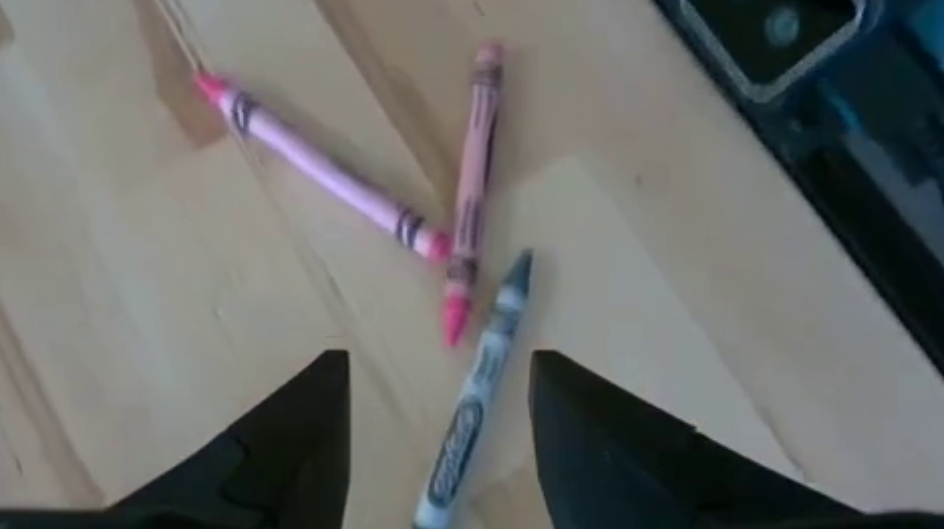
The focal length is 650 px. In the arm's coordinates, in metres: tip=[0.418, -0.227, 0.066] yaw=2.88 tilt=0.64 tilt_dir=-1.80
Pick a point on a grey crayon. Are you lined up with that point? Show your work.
Grey crayon: at (465, 415)
Going straight down, the gripper lands at: (432, 416)
Gap right in the picture ≈ 0.008 m
Gap up in the picture ≈ 0.000 m
Picture right, in the arm's axes = (cos(yaw), sin(yaw)) = (cos(2.88), sin(2.88)) = (-0.966, 0.259)
Picture up, in the arm's axes = (-sin(yaw), cos(yaw)) = (-0.259, -0.966)
Move = gap right * picture right + gap up * picture up = 0.008 * (-0.966, 0.259) + 0.000 * (-0.259, -0.966) = (-0.008, 0.002) m
Goal = tip + move = (0.418, -0.227) + (-0.008, 0.002) = (0.410, -0.225) m
Distance to move = sqrt((-0.008)^2 + 0.002^2) = 0.008 m
Lined up (within 0.02 m)? 0.008 < 0.02, so yes
